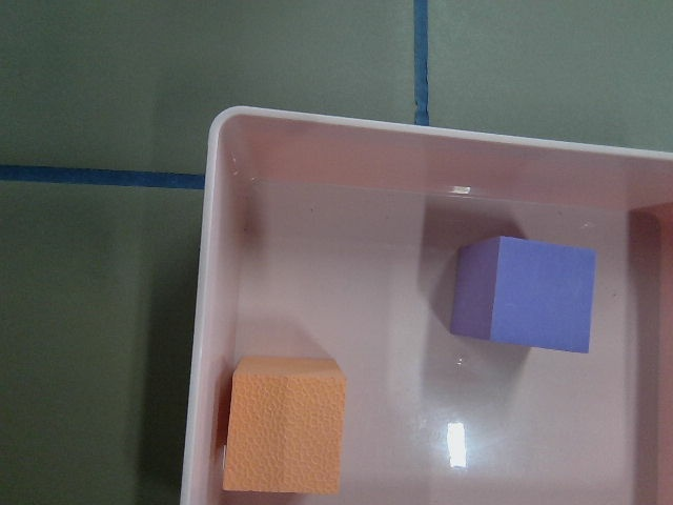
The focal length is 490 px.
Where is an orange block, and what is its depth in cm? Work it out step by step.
Location: (286, 418)
Edge pixels: (229, 421), (341, 429)
Span in pixels = √((341 − 229)² + (429 − 421)²) = 112 px
True span ≈ 5.9 cm
Distance from the camera = focal length × true span ÷ span in pixels = 490 × 5.9 ÷ 112 = 25.8 cm
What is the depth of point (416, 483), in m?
0.327
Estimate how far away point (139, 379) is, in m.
0.311
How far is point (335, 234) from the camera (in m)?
0.331
